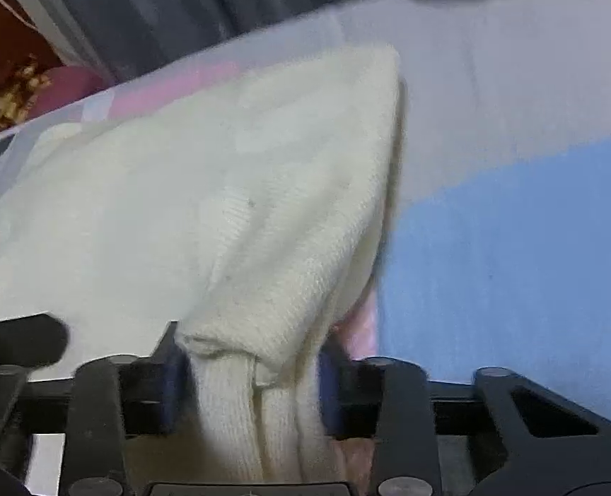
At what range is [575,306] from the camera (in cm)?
14.9

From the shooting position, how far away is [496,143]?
0.651 feet

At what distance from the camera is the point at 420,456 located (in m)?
0.068

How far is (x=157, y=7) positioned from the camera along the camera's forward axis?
1062 millimetres

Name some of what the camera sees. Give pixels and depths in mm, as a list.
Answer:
- patterned bedsheet (604, 260): 153 mm

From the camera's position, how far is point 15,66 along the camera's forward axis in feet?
3.804

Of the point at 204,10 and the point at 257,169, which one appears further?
the point at 204,10

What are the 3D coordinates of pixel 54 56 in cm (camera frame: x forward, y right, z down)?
(122.0, -66.0, -50.5)

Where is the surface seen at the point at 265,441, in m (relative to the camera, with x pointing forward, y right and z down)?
(0.114, -0.008, 0.044)

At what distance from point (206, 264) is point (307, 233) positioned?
39mm

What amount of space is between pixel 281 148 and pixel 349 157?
0.027 m

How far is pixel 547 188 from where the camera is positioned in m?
0.178

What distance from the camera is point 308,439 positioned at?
0.389 ft

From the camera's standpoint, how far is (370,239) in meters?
0.170

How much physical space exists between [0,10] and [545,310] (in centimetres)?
141.4

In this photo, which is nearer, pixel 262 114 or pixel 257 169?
pixel 257 169

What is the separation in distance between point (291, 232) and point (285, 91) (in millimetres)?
86

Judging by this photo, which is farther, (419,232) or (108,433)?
(419,232)
